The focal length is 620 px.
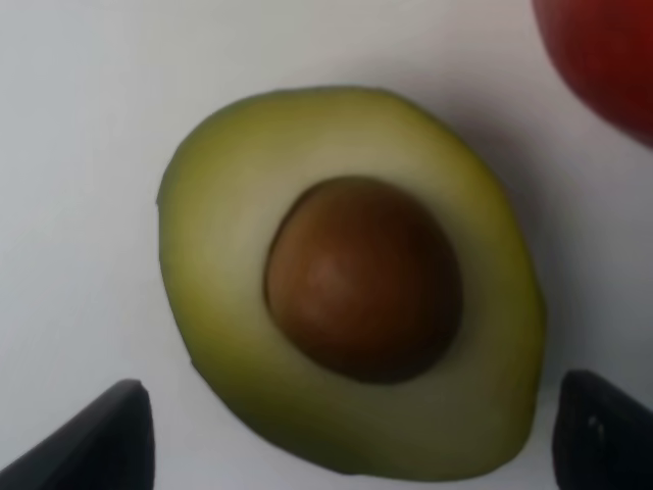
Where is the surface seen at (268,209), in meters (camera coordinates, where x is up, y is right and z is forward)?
(0.007, -0.012, 0.111)

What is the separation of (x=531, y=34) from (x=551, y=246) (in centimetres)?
5.1

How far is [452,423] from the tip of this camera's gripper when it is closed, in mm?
21

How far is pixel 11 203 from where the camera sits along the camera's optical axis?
0.162 metres

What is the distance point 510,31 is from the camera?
5.60 inches

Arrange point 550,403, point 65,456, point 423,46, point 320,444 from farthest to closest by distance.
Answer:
point 550,403, point 423,46, point 320,444, point 65,456

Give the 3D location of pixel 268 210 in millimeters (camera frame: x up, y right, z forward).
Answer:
(7, -12, 111)

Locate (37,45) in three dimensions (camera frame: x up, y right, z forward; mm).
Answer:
(49, -71, 151)

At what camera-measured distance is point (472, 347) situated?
0.122 meters

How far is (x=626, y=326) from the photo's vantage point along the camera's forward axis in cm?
15.9

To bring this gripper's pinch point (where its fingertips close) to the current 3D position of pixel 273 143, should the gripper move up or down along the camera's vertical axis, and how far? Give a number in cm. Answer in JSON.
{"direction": "up", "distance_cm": 4.9}

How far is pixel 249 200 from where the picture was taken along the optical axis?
0.365 feet

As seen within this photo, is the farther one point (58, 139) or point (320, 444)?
point (58, 139)

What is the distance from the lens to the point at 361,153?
116 mm

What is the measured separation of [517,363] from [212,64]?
0.318 ft

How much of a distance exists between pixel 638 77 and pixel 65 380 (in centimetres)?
15.9

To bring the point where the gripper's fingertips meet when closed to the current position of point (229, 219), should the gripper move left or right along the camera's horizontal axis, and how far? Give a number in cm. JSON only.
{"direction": "left", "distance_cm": 2.2}

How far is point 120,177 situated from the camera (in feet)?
0.519

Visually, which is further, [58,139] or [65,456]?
[58,139]

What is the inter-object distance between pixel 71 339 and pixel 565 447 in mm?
128

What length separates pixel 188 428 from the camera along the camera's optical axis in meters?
0.177

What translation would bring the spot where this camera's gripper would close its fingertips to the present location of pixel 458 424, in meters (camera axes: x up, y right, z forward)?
(-0.005, 0.022, 0.001)

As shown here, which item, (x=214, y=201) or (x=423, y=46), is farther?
(x=423, y=46)

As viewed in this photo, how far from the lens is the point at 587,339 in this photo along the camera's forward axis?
0.161 meters

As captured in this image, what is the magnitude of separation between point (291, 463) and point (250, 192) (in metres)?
0.097

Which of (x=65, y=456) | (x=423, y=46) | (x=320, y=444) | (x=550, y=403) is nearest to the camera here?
(x=65, y=456)

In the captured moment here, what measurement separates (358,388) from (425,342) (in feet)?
0.057
